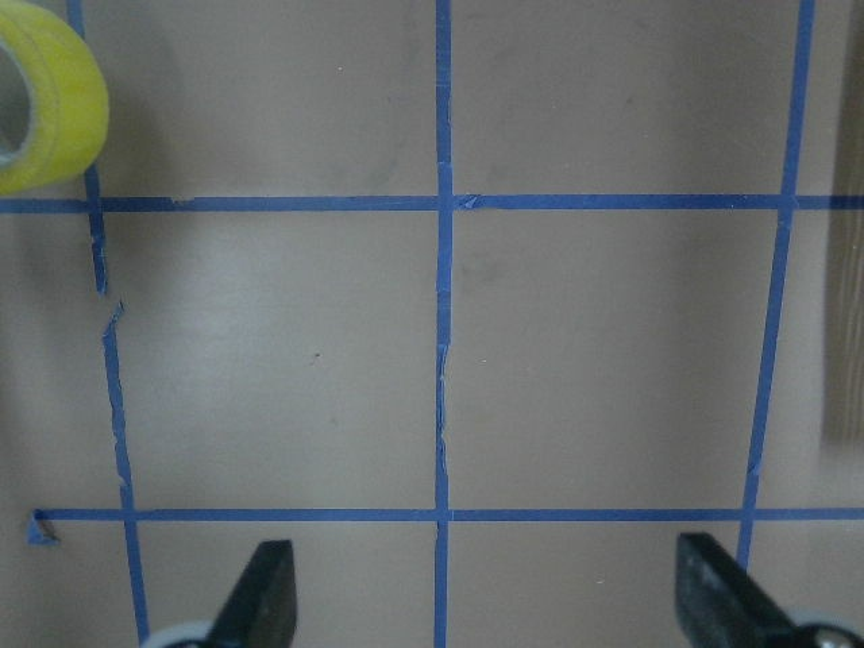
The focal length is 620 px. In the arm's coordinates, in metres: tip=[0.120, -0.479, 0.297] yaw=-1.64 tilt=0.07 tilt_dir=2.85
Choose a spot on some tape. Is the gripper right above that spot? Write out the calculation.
Tape: pixel (64, 101)
Where the gripper would land: (458, 338)
Error right in the picture ≈ -0.223 m
Error up in the picture ≈ 0.155 m
Picture right, in the arm's axes = (cos(yaw), sin(yaw)) = (cos(-1.64), sin(-1.64)) = (-0.069, -0.998)
Picture up, in the arm's axes = (-sin(yaw), cos(yaw)) = (0.998, -0.069)
Move = error right · picture right + error up · picture up = -0.223 · (-0.069, -0.998) + 0.155 · (0.998, -0.069) = (0.170, 0.212) m
New position = tip + move = (0.120, -0.479) + (0.170, 0.212) = (0.290, -0.267) m
Length of the move = √(0.170² + 0.212²) = 0.272 m
Lined up (within 0.02 m)? 0.272 ≥ 0.02, so no
